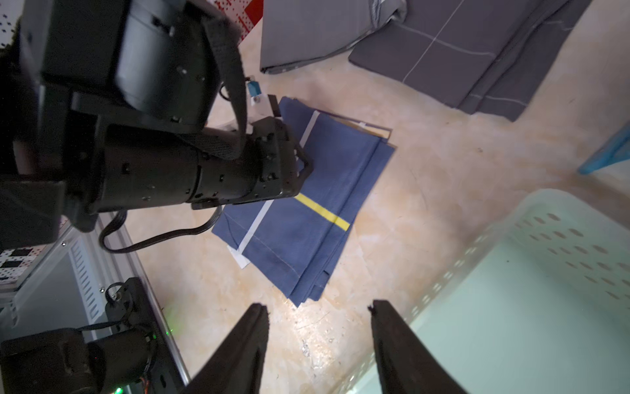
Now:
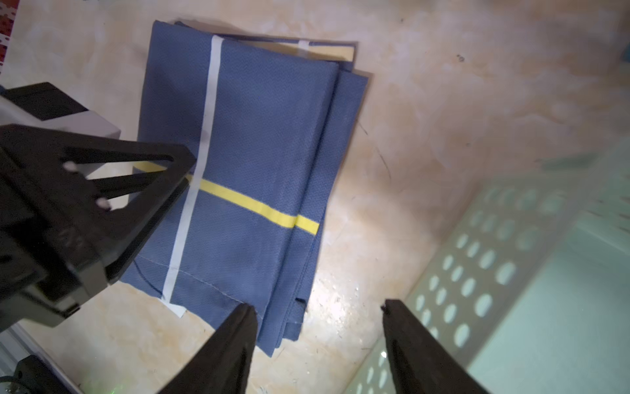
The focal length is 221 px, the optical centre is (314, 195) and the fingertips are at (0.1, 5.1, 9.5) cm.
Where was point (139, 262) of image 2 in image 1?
[230, 223]
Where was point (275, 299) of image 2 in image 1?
[311, 267]
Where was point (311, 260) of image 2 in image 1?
[339, 246]
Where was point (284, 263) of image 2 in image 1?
[322, 244]
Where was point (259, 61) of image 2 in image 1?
[335, 127]
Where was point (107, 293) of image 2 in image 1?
[207, 243]
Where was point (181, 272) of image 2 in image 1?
[254, 236]
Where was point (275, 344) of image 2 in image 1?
[302, 299]
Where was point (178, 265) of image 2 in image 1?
[253, 231]
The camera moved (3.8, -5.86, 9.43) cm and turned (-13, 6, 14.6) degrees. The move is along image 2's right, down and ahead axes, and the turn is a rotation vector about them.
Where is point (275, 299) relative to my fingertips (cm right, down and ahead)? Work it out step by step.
Match in image 1: (311, 267)
Lens distortion: small
With the camera's turn undone = (311, 267) rotated by (13, -6, -14.6) degrees = (300, 217)
Shift in y = 217 - 299 = -82 px
Pixels from centre = 217 - 195 = 22 px
Depth = (focal length * move down - pixels from centre * move ahead) / shift = (221 * (-5.86) - 22 * 9.43) / (-82) = (-1295.06 - 207.46) / (-82) = -1502.52 / (-82) = 18.3 cm
Right of the camera ≈ -3.2 cm
Down from the camera ≈ 8.1 cm
Offset = (right, down, depth) - fingertips = (-3.2, 8.1, 18.3) - (0.1, 5.1, 9.5) = (-3.3, 3.0, 8.8) cm
Between the fingers? no
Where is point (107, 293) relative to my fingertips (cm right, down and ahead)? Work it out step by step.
Match in image 1: (207, 243)
Lens distortion: small
With the camera's turn undone = (207, 243) rotated by (13, -6, -14.6) degrees = (192, 222)
Shift in x = 192 - 107 = 85 px
Pixels from centre = 192 - 314 = -122 px
Depth = (focal length * move right - pixels from centre * move ahead) / shift = (221 * 3.8 - (-122) * 9.43) / 85 = (839.8 - (-1150.46)) / 85 = 1990.26 / 85 = 23.4 cm
Right of the camera ≈ -22.0 cm
Down from the camera ≈ 9.7 cm
Offset = (right, down, depth) - fingertips = (-22.0, 9.7, 23.4) - (0.1, 5.1, 9.5) = (-22.1, 4.6, 13.9) cm
Between the fingers? no
